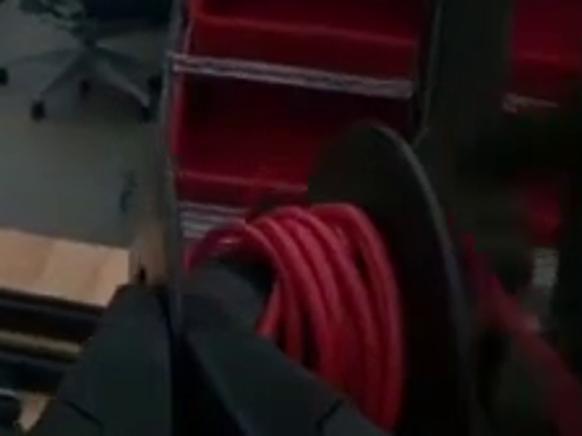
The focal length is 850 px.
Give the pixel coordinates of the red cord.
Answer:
(322, 298)

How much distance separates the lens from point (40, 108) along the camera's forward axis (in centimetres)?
291.7

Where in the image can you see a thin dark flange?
(170,244)

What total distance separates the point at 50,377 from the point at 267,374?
43.2cm

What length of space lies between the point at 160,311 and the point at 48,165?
2.546 m

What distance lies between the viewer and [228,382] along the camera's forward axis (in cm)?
8.0

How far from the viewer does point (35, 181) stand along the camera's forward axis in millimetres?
2403

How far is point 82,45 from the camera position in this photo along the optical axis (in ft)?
10.285

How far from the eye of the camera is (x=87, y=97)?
3.095m

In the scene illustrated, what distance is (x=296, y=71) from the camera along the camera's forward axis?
1.733 metres

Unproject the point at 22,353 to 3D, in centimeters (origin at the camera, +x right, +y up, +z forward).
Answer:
(-16.2, -8.3, 49.4)

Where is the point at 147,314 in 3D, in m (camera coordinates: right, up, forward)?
(-0.017, -0.011, 0.096)

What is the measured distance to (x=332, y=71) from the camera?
68.26 inches

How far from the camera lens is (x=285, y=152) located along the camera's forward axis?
187.4cm
